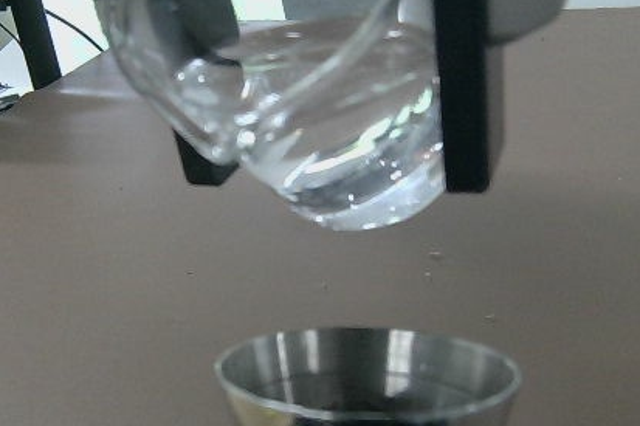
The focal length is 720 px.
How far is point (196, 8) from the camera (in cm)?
10.8
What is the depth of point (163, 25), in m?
0.11
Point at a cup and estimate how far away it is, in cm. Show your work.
Position in the image: (270, 13)
Edges: (111, 47), (433, 39)
Span in the image = sqrt((433 - 111)^2 + (47 - 39)^2) = 322 px
Actual span: about 5.0 cm
Distance = focal length * actual span / span in the image = 720 * 5.0 / 322 = 11.2 cm
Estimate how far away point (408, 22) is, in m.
0.11
